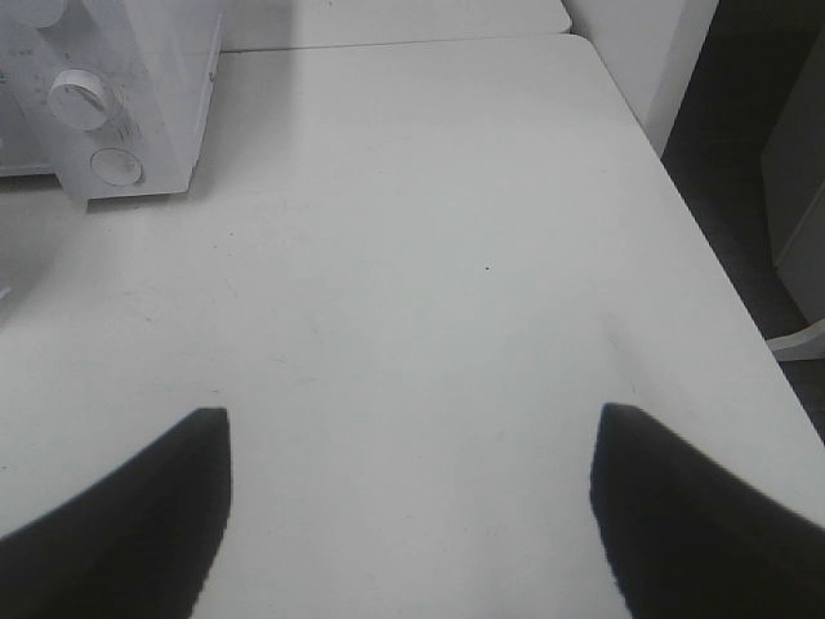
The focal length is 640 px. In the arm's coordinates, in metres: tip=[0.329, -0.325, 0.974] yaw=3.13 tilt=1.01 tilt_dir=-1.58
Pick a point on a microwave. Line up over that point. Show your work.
Microwave: pixel (143, 76)
Where the gripper would land: below the image
Offset right in the image ≈ -0.173 m
Offset up in the image ≈ 0.328 m
Image right, in the arm's axes = (cos(yaw), sin(yaw)) = (cos(3.13), sin(3.13)) = (-1.000, 0.012)
Image up, in the arm's axes = (-sin(yaw), cos(yaw)) = (-0.012, -1.000)
Move = offset right * image right + offset up * image up = -0.173 * (-1.000, 0.012) + 0.328 * (-0.012, -1.000) = (0.169, -0.330) m
Goal = tip + move = (0.329, -0.325) + (0.169, -0.330) = (0.498, -0.655) m
Length of the move = sqrt(0.169^2 + (-0.330)^2) = 0.371 m
Lined up before moving (within 0.02 m)? 0.371 >= 0.02, so no
